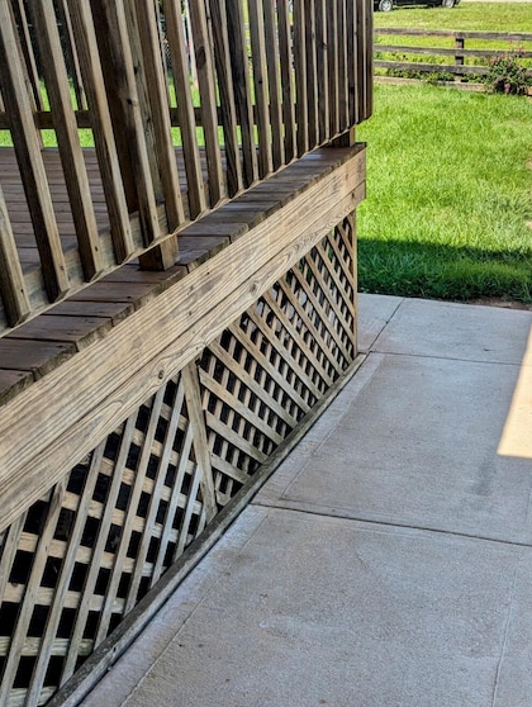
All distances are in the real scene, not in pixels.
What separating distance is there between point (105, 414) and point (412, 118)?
33.9 feet

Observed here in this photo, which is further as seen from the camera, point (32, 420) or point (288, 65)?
point (288, 65)

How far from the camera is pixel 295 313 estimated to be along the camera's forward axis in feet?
12.4

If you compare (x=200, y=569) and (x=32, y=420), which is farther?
(x=200, y=569)

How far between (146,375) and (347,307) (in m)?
2.33

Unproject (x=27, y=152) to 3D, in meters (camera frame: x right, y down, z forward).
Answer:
(-0.47, -0.39, 1.56)

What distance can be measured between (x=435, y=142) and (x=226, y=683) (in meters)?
9.01

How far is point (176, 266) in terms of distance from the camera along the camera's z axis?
7.95ft

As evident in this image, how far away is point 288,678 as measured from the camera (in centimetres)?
231

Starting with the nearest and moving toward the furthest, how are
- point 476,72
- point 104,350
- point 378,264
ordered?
point 104,350 → point 378,264 → point 476,72

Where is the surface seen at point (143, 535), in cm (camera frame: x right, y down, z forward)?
(-42, 62, 258)

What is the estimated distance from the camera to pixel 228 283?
280 cm

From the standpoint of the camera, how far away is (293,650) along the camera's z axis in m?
2.42

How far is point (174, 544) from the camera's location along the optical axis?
9.21 feet

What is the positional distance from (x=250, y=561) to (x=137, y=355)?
1037mm

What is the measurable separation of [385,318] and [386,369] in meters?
0.84

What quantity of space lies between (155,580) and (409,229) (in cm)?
507

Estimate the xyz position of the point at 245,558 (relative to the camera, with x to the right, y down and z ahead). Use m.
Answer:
(-0.08, 0.78, 2.88)

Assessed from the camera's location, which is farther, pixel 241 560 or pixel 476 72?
pixel 476 72

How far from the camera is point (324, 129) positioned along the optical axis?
345 cm

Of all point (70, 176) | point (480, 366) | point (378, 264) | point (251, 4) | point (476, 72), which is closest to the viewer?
point (70, 176)

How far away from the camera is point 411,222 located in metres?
7.28

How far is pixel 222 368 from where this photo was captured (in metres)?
3.25
